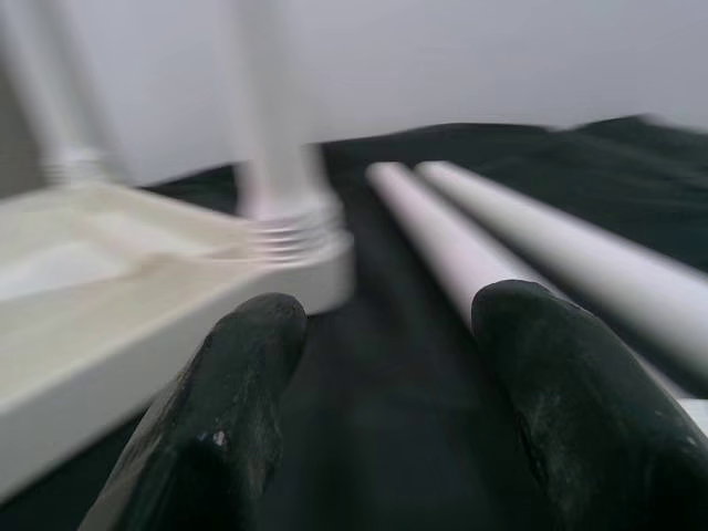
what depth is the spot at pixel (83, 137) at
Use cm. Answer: Depth: 44.7 cm.
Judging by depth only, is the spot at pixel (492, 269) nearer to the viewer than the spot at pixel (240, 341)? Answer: no
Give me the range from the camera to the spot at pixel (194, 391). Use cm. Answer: Close to 6.2 cm.
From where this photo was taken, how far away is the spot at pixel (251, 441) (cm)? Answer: 6.4 cm.
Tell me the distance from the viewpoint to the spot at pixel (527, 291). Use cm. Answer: It's about 8.7 cm away.
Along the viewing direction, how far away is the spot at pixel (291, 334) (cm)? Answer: Approximately 8.8 cm.
